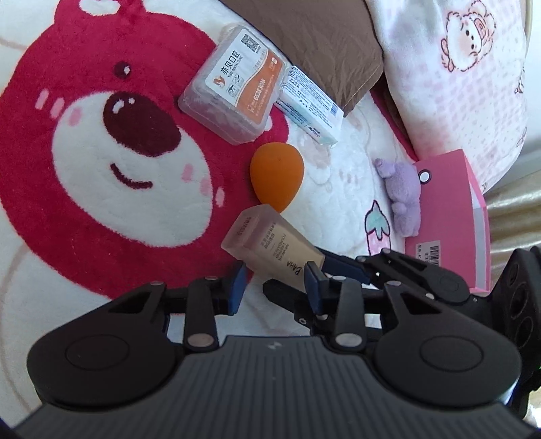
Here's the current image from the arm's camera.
I want to know how far pixel (345, 401) is from the camera. Report lengths in centimetres. Just the number. -> 3.9
Looking at this photo, would you say pixel (218, 122) is nearer to the camera than pixel (396, 139)? -> yes
Identify the one closer to the camera: pixel (89, 270) or pixel (283, 276). -> pixel (89, 270)
camera to pixel (124, 119) distance pls
Report lengths in centimetres. Just the number. -> 12.6
